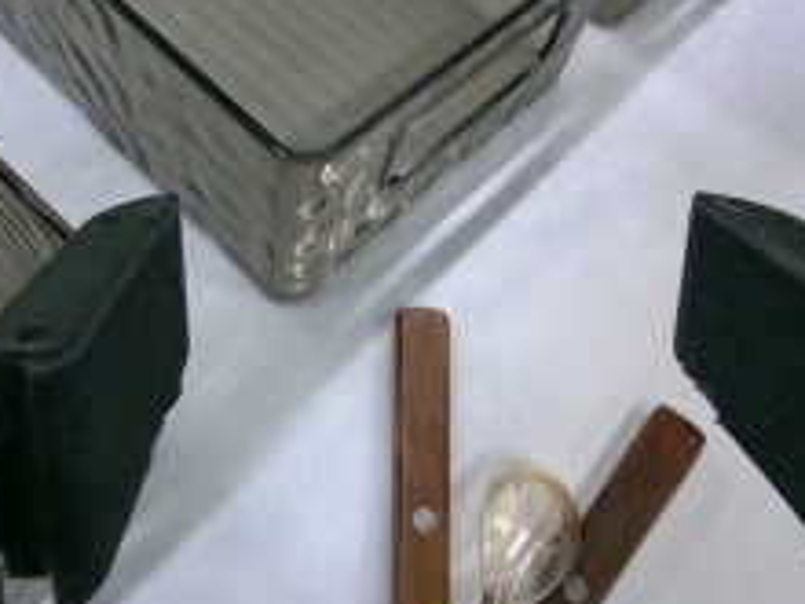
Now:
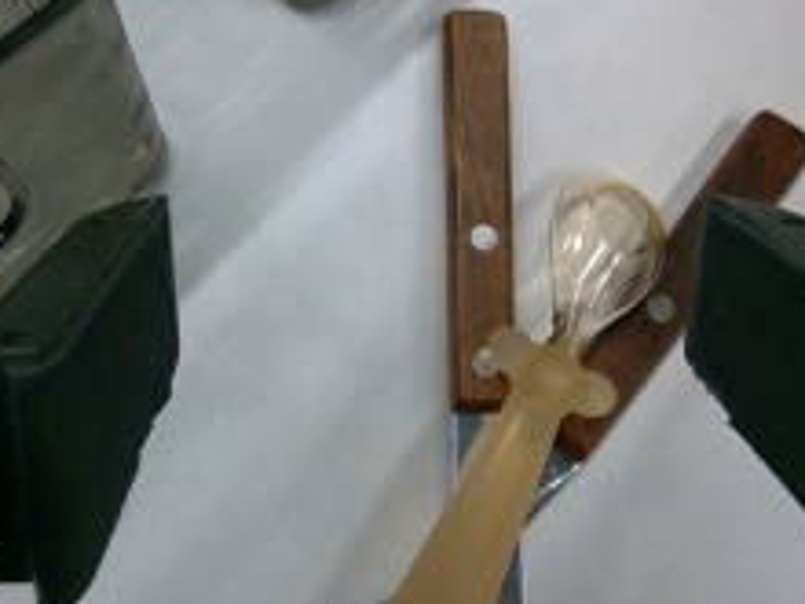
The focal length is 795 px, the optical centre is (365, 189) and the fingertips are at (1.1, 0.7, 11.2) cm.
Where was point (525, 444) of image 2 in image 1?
out of view
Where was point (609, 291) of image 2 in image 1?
[530, 574]
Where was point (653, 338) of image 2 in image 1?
out of view
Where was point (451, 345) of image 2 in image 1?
out of view
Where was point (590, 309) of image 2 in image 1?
[513, 593]
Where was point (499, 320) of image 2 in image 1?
[435, 600]
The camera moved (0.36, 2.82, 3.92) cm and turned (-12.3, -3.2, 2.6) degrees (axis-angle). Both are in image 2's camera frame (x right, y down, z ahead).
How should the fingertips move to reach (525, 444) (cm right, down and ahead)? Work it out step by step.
In image 1: out of view, so can't triangulate
Depth: about 15.4 cm
Right of the camera = (x - centre x) * depth / focal length = (525 - 365) * 15.4 / 795 = 3.1 cm
Down from the camera = (y - centre y) * depth / focal length = (444 - 189) * 15.4 / 795 = 4.9 cm
Offset = (right, down, depth) - fingertips = (3.1, 4.9, 15.4) - (1.1, 0.7, 11.2) = (2.0, 4.2, 4.2) cm
Is that point where the fingertips would close? no
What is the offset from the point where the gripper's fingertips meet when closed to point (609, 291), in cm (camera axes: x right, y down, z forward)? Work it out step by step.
In image 1: (530, 574)
Lens distortion: small
Corrected for the turn = (530, 574) rotated by (12.3, 3.2, -2.6) degrees = (576, 376)
Shift in y = 376 - 291 = 85 px
Pixels from centre = 376 - 189 = 187 px
Depth = (focal length * move down - pixels from centre * move ahead) / shift = (795 * 2.82 - 187 * 3.92) / 85 = (2241.9 - 733.04) / 85 = 1508.86 / 85 = 17.8 cm
Right of the camera = (x - centre x) * depth / focal length = (609 - 365) * 17.8 / 795 = 5.5 cm
Down from the camera = (y - centre y) * depth / focal length = (291 - 189) * 17.8 / 795 = 2.3 cm
Offset = (right, down, depth) - fingertips = (5.5, 2.3, 17.8) - (1.1, 0.7, 11.2) = (4.4, 1.6, 6.6) cm
Is that point where the fingertips would close? no
